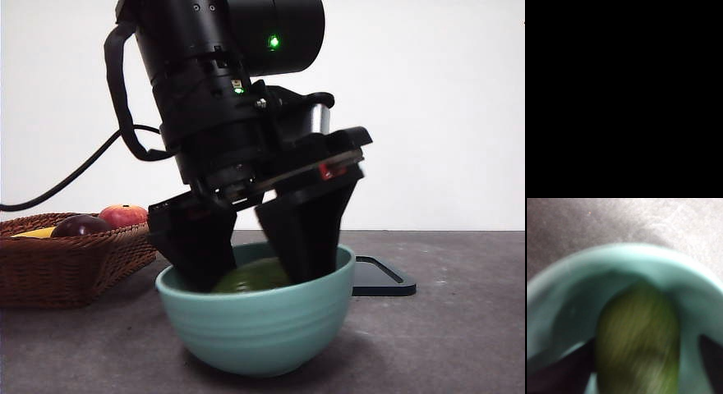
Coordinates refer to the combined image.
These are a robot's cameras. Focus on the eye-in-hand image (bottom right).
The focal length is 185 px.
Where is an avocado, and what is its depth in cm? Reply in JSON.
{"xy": [638, 341], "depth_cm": 9.0}
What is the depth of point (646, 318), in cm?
9.3
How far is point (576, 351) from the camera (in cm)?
10.0
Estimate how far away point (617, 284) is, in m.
0.128
